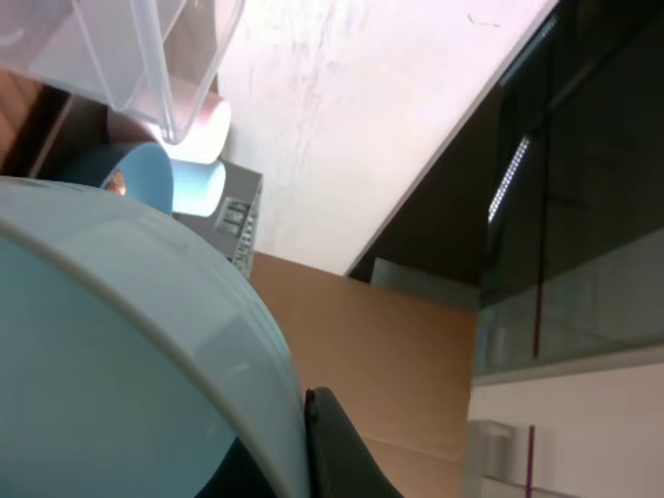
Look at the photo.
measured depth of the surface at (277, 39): 563 millimetres
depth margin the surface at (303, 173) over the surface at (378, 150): 113 millimetres
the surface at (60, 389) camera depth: 117 millimetres
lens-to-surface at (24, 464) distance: 118 millimetres
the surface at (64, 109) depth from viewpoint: 274 millimetres
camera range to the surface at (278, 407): 72 millimetres
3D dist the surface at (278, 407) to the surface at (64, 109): 284 millimetres
